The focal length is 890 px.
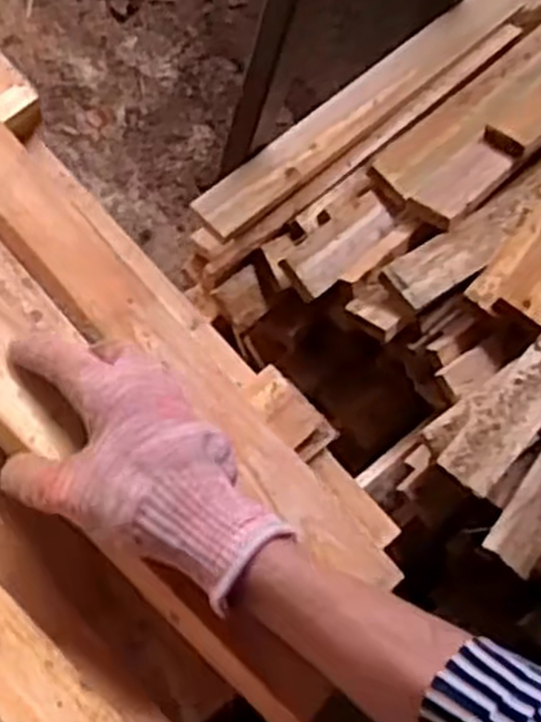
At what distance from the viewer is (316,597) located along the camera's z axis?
1.288 feet

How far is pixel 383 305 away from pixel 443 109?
27.3 centimetres

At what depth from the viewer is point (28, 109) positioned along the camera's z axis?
2.073 feet

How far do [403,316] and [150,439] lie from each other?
0.53 metres

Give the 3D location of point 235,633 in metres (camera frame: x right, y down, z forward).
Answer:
(-0.018, 0.135, 0.432)

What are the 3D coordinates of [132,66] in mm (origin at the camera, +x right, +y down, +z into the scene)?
(-263, -548, 1706)

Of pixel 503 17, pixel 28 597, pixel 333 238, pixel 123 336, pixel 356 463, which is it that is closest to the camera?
pixel 28 597

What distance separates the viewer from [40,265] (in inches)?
21.51

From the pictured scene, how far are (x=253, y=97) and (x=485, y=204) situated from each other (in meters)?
0.27

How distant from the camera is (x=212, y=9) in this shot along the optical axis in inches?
70.71

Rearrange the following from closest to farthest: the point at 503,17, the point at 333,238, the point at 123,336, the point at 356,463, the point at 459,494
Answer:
the point at 123,336 → the point at 459,494 → the point at 333,238 → the point at 356,463 → the point at 503,17

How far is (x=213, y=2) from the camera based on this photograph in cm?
180.3

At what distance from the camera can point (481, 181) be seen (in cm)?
96.2

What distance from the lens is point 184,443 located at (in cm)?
41.9

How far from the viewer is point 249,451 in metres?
0.52

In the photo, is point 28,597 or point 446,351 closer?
point 28,597

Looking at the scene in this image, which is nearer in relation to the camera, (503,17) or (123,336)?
(123,336)

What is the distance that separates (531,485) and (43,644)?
20.93 inches

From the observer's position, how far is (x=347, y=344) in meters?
1.02

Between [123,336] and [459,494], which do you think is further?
[459,494]

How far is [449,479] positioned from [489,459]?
0.137 feet

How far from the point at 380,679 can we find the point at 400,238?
0.63 m

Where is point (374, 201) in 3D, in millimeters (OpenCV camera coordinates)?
(106, -164, 963)
